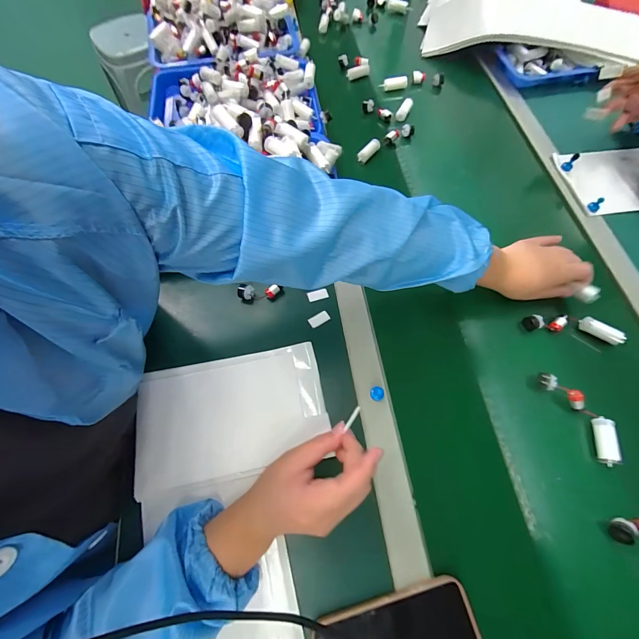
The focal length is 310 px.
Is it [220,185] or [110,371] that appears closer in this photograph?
[220,185]

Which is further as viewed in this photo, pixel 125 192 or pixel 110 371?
pixel 110 371

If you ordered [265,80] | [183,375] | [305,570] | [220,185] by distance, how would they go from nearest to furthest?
[220,185], [305,570], [183,375], [265,80]

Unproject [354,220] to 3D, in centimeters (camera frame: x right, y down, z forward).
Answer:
(3.4, -9.4, 30.0)

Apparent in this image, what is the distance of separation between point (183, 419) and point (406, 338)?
0.36m

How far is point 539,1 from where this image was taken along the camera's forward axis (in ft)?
2.70

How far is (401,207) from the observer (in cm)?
32.0

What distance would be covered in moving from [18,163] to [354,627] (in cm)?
45.9

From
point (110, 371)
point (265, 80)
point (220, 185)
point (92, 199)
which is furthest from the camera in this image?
point (265, 80)

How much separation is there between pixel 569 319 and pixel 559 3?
3.029 feet

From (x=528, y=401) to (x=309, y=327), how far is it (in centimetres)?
32.6

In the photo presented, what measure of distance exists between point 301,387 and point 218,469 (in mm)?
137

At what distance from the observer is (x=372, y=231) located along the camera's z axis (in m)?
0.31

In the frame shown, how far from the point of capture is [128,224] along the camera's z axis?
0.21m

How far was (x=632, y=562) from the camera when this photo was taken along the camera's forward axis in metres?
0.36

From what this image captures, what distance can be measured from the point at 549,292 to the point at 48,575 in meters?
0.63

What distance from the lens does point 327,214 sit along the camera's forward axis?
28.7 centimetres

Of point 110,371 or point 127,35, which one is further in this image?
point 127,35

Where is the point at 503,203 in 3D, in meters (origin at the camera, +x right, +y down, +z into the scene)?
(0.472, -0.298, 0.808)

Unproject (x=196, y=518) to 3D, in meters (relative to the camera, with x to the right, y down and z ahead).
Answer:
(-0.123, 0.200, 0.316)

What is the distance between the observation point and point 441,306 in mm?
524

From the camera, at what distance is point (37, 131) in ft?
0.55

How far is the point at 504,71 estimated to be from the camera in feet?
2.38
